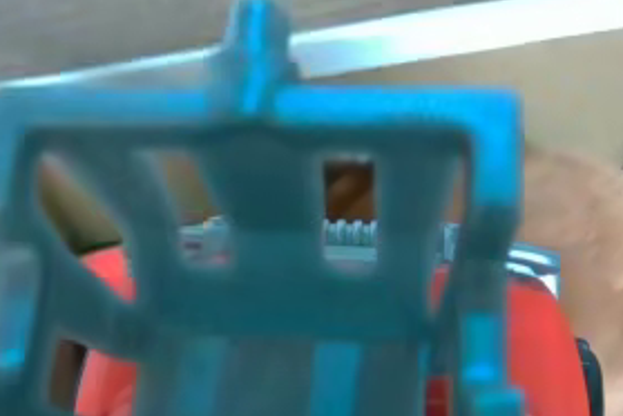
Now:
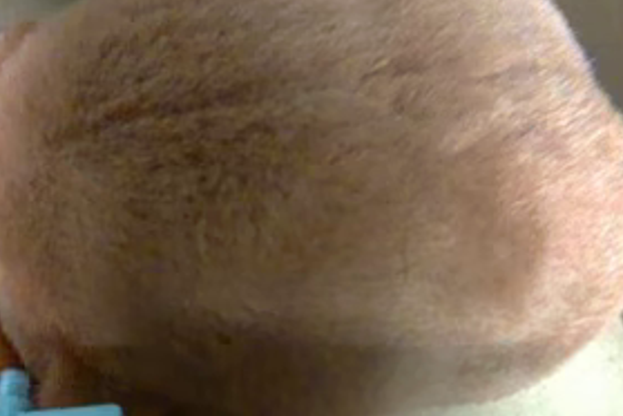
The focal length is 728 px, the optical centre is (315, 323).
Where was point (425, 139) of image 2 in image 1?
[606, 280]
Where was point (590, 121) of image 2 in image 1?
out of view
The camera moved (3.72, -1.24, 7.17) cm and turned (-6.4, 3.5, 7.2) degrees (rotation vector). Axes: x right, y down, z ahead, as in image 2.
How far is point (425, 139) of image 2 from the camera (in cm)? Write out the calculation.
Match in image 1: (606, 280)
Lens distortion: small
Corrected for the turn = (606, 280) rotated by (6.4, -3.5, -7.2) degrees = (547, 166)
Parallax in x = 547 - 425 = 122 px
Pixels from centre = 547 - 315 = 232 px
Depth = (focal length * move right - pixels from centre * move ahead) / parallax = (728 * 3.72 - 232 * 7.17) / 122 = (2708.16 - 1663.44) / 122 = 1044.72 / 122 = 8.6 cm
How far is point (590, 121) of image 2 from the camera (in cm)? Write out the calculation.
Match in image 1: out of view, so can't triangulate
Depth by eye ~ 9.6 cm
